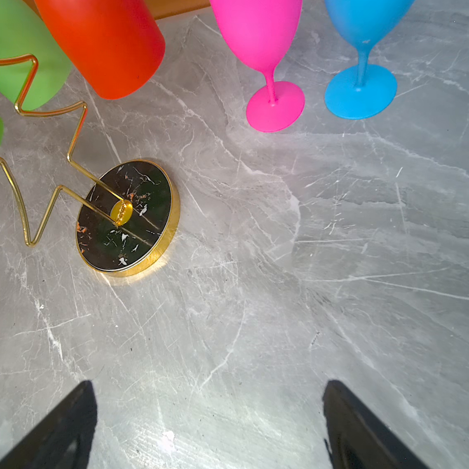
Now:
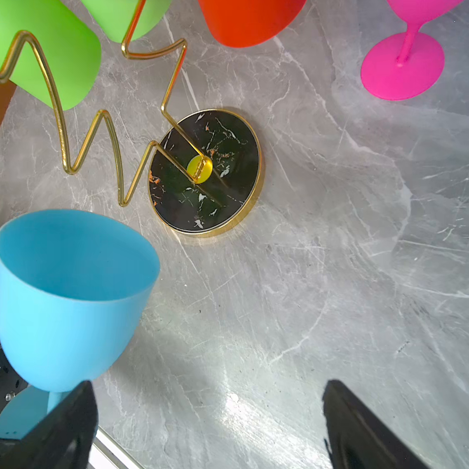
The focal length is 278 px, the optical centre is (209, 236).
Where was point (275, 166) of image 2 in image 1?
[188, 199]
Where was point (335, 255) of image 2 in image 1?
[246, 266]
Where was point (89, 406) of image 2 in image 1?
on the gripper
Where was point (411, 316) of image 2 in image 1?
[316, 307]
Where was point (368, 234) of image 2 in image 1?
[271, 241]
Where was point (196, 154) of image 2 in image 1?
[118, 200]
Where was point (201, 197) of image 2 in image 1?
[124, 236]
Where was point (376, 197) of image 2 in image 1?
[272, 209]
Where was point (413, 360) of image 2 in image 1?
[326, 349]
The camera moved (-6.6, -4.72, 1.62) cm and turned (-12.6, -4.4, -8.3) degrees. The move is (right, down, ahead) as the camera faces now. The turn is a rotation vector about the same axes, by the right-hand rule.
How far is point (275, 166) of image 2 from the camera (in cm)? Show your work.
Match in image 1: (188, 199)
Lens distortion: small, but non-square pixels can throw off triangulation
Depth by eye: about 33.1 cm
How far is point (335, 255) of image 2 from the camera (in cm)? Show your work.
Match in image 1: (246, 266)
Lens distortion: small
With the camera's turn undone = (246, 266) rotated by (12.6, 4.4, 8.3) degrees = (268, 211)
Disparity in x = 268 - 335 = -67 px
Pixels from centre = 268 - 209 = 59 px
Depth = (focal length * move right - pixels from centre * move ahead) / disparity = (278 * (-6.6) - 59 * 1.62) / (-67) = (-1834.8 - 95.58) / (-67) = -1930.38 / (-67) = 28.8 cm
